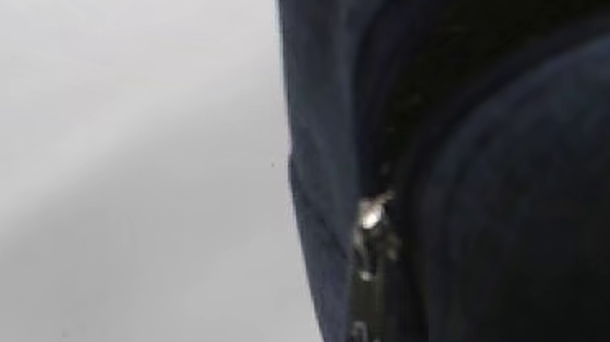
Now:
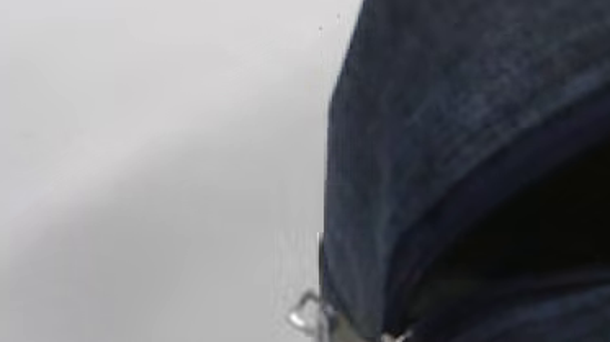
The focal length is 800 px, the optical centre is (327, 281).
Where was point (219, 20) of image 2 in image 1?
[193, 5]
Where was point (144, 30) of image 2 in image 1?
[113, 20]
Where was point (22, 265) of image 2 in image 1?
out of view
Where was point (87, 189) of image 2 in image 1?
[49, 179]
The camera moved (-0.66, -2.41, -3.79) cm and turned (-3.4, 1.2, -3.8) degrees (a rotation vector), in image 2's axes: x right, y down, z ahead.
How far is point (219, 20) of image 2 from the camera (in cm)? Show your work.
Same point in image 1: (193, 5)
Lens distortion: small
With the camera's turn undone = (193, 5) rotated by (3.4, -1.2, 3.8) degrees = (193, -60)
Disparity in y = -60 − 20 = -80 px
Pixels from centre = -60 − 281 = -341 px
Depth = (focal length × move down − pixels from centre × move ahead) ÷ disparity = (800 × (-2.41) − (-341) × (-3.79)) ÷ (-80) = (-1928 − 1292.39) ÷ (-80) = -3220.39 ÷ (-80) = 40.3 cm
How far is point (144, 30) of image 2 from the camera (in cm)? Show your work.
Same point in image 1: (113, 20)
Lens distortion: small
With the camera's turn undone = (113, 20) rotated by (3.4, -1.2, 3.8) degrees = (110, -50)
Disparity in y = -50 − 30 = -80 px
Pixels from centre = -50 − 281 = -331 px
Depth = (focal length × move down − pixels from centre × move ahead) ÷ disparity = (800 × (-2.41) − (-331) × (-3.79)) ÷ (-80) = (-1928 − 1254.49) ÷ (-80) = -3182.49 ÷ (-80) = 39.8 cm
